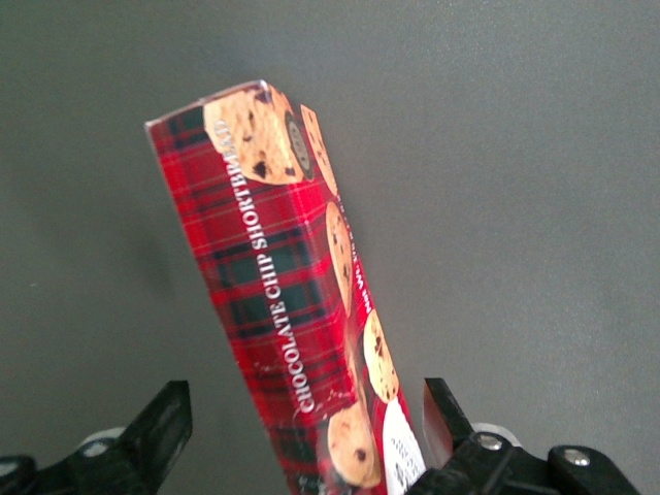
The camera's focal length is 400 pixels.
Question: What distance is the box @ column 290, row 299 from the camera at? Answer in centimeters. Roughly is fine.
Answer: 12 cm

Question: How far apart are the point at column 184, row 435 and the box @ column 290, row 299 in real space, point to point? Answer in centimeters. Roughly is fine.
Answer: 7 cm

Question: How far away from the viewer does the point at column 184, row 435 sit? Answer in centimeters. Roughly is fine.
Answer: 14 cm

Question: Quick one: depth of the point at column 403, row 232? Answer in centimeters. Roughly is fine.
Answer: 20 cm

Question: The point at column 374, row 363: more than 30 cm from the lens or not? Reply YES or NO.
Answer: NO

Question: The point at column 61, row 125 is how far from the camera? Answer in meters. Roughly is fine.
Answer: 0.20 m

